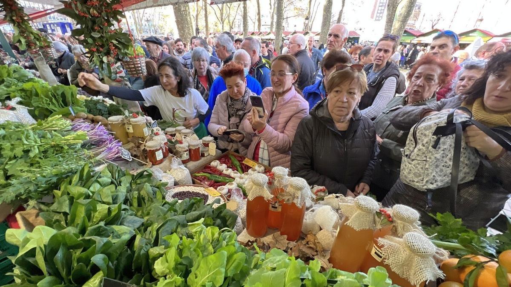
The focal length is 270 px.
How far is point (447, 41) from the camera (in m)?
1.986
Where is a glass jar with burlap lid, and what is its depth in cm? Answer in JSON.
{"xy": [354, 233], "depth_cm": 70.2}
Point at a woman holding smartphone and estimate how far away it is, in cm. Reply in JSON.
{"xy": [276, 115], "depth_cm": 158.6}
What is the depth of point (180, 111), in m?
2.064
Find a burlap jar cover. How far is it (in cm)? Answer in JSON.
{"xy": [413, 257], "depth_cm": 60.6}
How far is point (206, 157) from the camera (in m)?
1.598
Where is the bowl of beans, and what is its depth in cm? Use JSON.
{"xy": [192, 193], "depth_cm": 111.5}
